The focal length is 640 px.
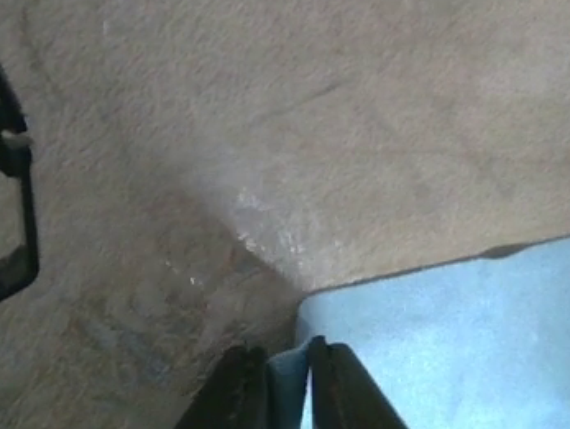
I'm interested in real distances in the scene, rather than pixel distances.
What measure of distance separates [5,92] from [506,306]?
3.73 inches

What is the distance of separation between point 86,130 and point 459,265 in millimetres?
68

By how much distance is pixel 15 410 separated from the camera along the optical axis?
0.085 metres

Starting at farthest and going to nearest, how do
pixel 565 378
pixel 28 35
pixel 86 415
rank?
pixel 565 378 → pixel 86 415 → pixel 28 35

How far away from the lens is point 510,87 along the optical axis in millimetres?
104

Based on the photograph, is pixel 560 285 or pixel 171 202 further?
pixel 560 285

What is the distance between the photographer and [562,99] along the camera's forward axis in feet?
0.361

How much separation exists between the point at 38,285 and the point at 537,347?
97 mm

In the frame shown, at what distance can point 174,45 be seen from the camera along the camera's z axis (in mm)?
77

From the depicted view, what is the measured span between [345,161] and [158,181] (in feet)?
0.092

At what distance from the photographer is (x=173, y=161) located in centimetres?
8.2

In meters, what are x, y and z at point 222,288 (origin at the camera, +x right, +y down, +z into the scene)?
(-0.009, 0.010, 0.093)

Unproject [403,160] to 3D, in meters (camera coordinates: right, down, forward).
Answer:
(0.018, -0.008, 0.099)

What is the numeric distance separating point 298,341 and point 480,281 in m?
0.037

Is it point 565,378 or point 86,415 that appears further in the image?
point 565,378

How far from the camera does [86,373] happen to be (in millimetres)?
88

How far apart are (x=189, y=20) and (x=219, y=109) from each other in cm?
1.2

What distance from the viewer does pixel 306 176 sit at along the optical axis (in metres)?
0.092

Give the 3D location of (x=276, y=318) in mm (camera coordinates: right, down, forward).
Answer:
(-1, 15, 99)

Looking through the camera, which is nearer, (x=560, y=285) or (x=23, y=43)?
(x=23, y=43)

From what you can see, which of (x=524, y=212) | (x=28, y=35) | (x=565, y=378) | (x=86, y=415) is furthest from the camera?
(x=565, y=378)

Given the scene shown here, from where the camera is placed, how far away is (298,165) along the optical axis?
91 millimetres

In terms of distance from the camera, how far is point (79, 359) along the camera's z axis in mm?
87
